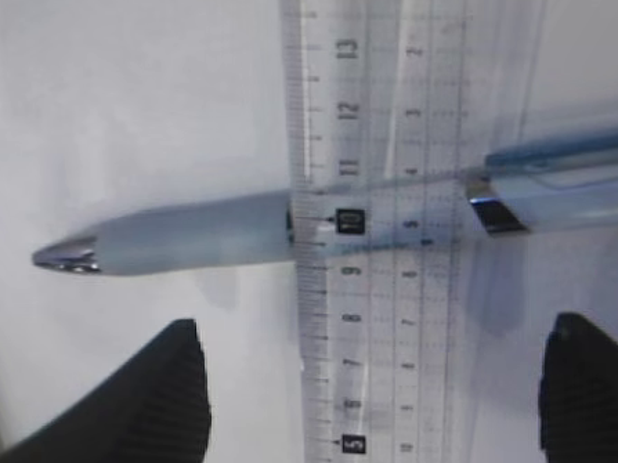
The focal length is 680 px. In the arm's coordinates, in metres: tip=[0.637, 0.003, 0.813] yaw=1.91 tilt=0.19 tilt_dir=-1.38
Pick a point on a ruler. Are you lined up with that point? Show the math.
Ruler: pixel (375, 163)
Where the gripper would land: (377, 306)
Offset right in the picture ≈ -0.002 m
Offset up in the picture ≈ 0.028 m
Picture right, in the arm's axes = (cos(yaw), sin(yaw)) = (cos(1.91), sin(1.91)) = (-0.333, 0.943)
Picture up, in the arm's axes = (-sin(yaw), cos(yaw)) = (-0.943, -0.333)
Move = offset right × picture right + offset up × picture up = -0.002 × (-0.333, 0.943) + 0.028 × (-0.943, -0.333) = (-0.026, -0.011) m
Goal = tip + move = (0.637, 0.003) + (-0.026, -0.011) = (0.611, -0.008) m
Distance to move = √((-0.026)² + (-0.011)²) = 0.028 m
Lined up (within 0.02 m)? 0.028 ≥ 0.02, so no
